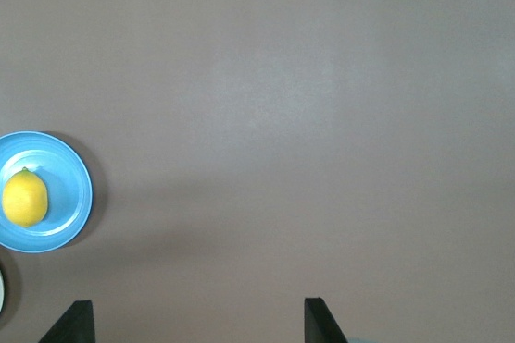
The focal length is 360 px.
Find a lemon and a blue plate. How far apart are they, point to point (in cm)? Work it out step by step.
Lemon: pixel (24, 200), depth ≈ 53.7 cm
Blue plate: pixel (37, 151), depth ≈ 58.4 cm
Gap across the image ≈ 7.7 cm
Depth gap = 58.4 - 53.7 = 4.7 cm
Straight-line distance = √(gap across the image² + depth gap²) = √(7.7² + 4.7²) = 9.0 cm
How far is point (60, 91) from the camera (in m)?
0.58
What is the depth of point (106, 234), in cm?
60.5
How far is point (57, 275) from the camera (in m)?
0.61
